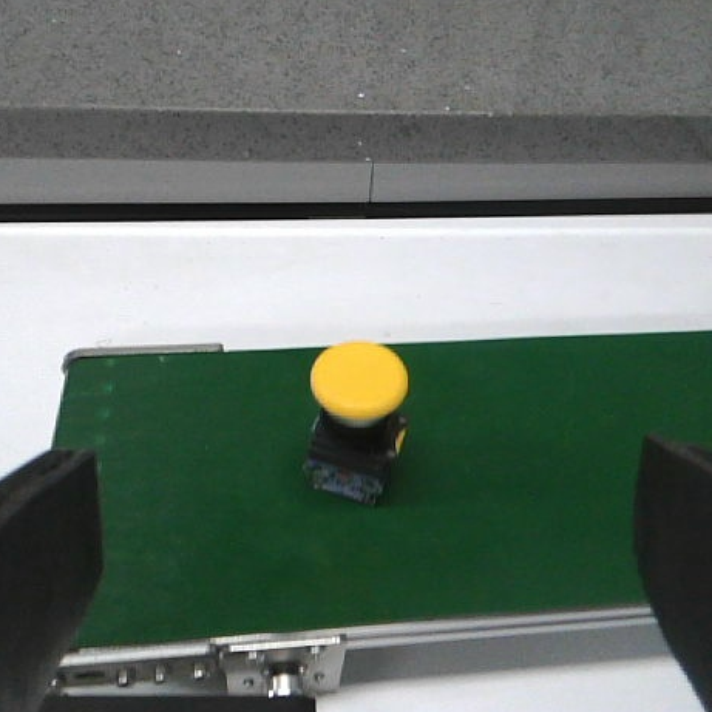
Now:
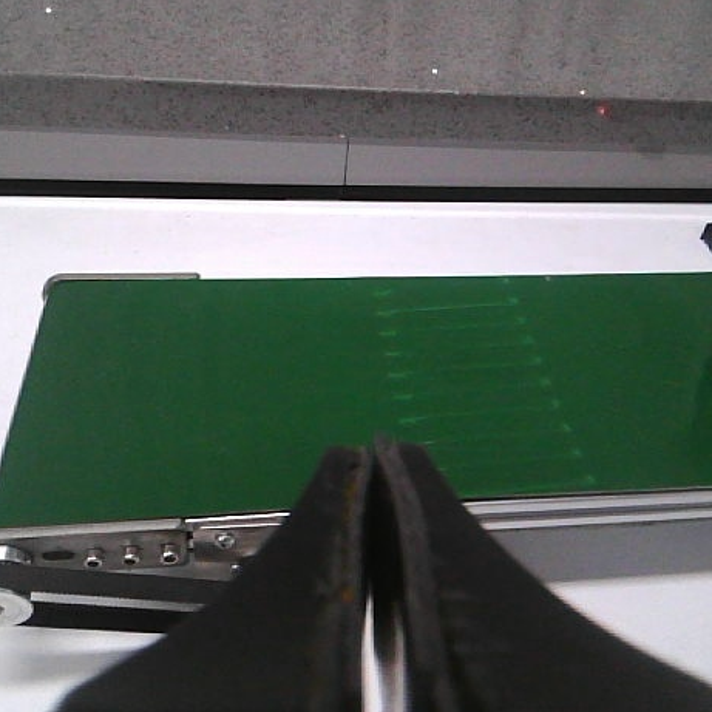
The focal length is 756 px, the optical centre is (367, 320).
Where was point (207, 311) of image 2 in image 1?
[230, 390]
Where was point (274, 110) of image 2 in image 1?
[295, 135]
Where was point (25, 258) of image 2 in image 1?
[43, 298]
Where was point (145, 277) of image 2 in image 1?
[166, 350]
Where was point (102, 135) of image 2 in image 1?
[117, 162]
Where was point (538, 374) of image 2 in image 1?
[575, 462]
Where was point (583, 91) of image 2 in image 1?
[626, 108]
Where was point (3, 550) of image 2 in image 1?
hidden
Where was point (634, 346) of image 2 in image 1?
[676, 426]
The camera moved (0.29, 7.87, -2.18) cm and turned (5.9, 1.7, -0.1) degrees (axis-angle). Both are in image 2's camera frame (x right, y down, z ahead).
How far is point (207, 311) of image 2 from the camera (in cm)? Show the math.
In image 1: (230, 390)
Lens distortion: small
With the camera's turn undone = (230, 390) rotated by (-5.9, -1.7, 0.1) degrees = (204, 470)
Shift in y = 470 - 311 = 159 px
Pixels from centre = 470 - 320 = 150 px
Depth = (focal length * move down - pixels from centre * move ahead) / shift = (756 * 7.87 - 150 * (-2.18)) / 159 = (5949.72 - (-327)) / 159 = 6276.72 / 159 = 39.5 cm
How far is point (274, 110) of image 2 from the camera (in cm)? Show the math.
In image 1: (295, 135)
Lens distortion: small
With the camera's turn undone = (295, 135) rotated by (-5.9, -1.7, 0.1) degrees = (274, 215)
Shift in y = 215 - 110 = 105 px
Pixels from centre = 215 - 320 = -105 px
Depth = (focal length * move down - pixels from centre * move ahead) / shift = (756 * 7.87 - (-105) * (-2.18)) / 105 = (5949.72 - 228.9) / 105 = 5720.82 / 105 = 54.5 cm
